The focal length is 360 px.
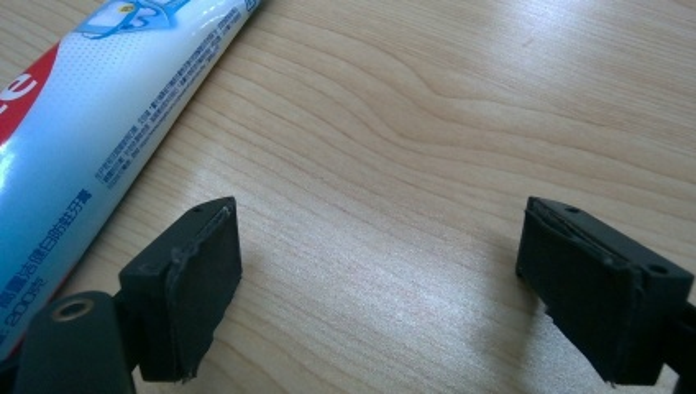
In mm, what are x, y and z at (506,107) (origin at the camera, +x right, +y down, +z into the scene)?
(59, -33, 132)

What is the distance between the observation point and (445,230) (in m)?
0.110

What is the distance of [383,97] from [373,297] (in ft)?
0.246

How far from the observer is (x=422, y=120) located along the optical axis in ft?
0.425

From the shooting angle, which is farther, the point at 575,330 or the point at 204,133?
the point at 204,133

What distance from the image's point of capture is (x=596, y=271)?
0.210 feet

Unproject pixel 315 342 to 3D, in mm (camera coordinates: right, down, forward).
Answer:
(-8, 39, 95)

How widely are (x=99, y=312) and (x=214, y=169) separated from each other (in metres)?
0.072

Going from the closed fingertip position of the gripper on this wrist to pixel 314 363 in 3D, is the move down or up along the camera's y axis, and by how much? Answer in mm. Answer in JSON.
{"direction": "down", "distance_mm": 37}

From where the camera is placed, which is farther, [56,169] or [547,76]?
[547,76]

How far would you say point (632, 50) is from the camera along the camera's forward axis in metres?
0.146

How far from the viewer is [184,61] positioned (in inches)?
4.72

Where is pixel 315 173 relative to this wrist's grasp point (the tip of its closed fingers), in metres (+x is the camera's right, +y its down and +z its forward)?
(-0.019, -0.014, 0.007)

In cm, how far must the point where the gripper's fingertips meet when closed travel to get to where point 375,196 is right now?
0.7

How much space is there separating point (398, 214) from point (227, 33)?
96 millimetres

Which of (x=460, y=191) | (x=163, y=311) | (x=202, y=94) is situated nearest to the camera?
(x=163, y=311)

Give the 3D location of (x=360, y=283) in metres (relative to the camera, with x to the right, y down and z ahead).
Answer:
(0.004, 0.025, 0.102)

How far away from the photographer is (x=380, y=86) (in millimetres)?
138

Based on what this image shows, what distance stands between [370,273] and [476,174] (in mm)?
49

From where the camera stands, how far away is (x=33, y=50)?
0.493 feet

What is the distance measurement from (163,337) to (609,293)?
77 mm

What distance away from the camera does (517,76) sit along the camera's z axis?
140 mm

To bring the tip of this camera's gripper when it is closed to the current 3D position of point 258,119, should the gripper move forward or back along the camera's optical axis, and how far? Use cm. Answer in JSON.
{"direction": "forward", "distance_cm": 1.8}

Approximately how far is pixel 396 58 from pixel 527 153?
2.49 inches

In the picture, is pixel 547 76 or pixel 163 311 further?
pixel 547 76

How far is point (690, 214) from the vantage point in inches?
4.38

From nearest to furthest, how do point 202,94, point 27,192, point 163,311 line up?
point 163,311 → point 27,192 → point 202,94
